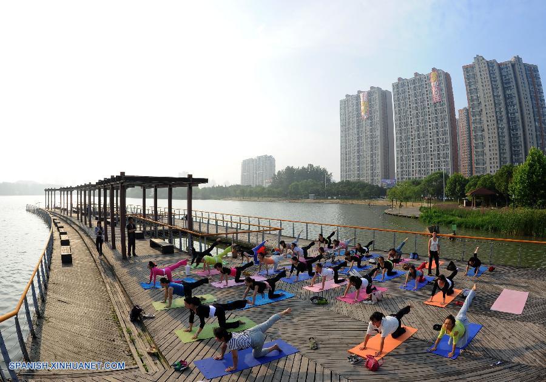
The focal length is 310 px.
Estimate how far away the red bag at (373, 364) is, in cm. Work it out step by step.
Opposite edges: (372, 355), (372, 371)
Actual size ~ 26.0 cm
Size in pixels = 371 - 355 = 16 px
Distance from the camera = focal length * actual size / size in pixels = 310 * 26.0 / 16 = 503.8 cm
